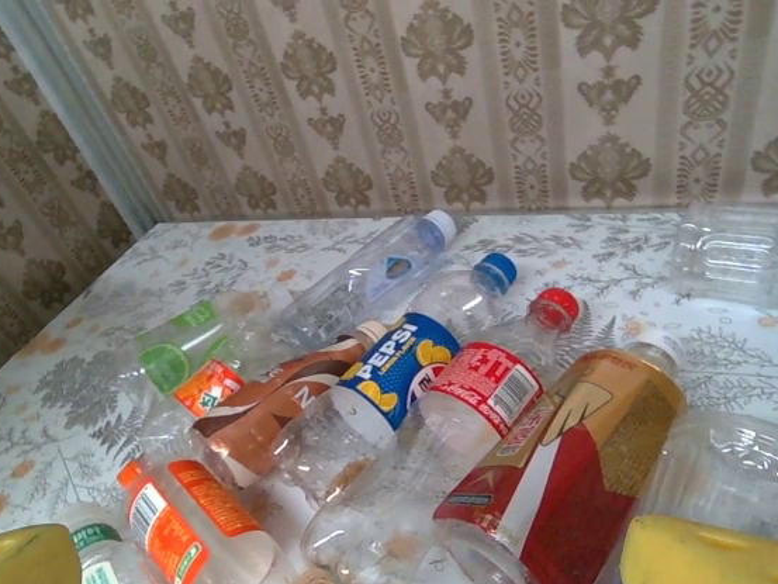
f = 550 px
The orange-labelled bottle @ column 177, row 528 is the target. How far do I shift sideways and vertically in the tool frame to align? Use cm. The gripper should go 9.2 cm left and 15.5 cm down.
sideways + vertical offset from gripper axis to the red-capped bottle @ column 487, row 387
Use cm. The in-plane displacement from the gripper axis to the red-capped bottle @ column 487, row 387 amounts to 8.3 cm right and 8.7 cm down.
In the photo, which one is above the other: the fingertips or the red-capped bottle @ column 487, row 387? The red-capped bottle @ column 487, row 387 appears above the fingertips in the photo.
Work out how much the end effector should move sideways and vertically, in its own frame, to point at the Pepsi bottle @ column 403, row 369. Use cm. Aligning the claw with the Pepsi bottle @ column 403, row 369 in the tool frame takes 3.9 cm right and 9.5 cm down.
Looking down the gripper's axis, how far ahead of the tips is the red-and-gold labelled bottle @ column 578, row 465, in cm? Roughly 13.3 cm.
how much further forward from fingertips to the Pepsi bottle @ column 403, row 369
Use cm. The Pepsi bottle @ column 403, row 369: 23.8 cm.
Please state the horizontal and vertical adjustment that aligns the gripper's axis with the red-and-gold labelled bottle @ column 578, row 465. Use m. Go 0.108 m right and 0.088 m down.
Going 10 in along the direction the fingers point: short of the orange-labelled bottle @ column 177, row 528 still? nope
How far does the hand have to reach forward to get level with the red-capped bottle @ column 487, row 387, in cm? Looks like 20.2 cm.
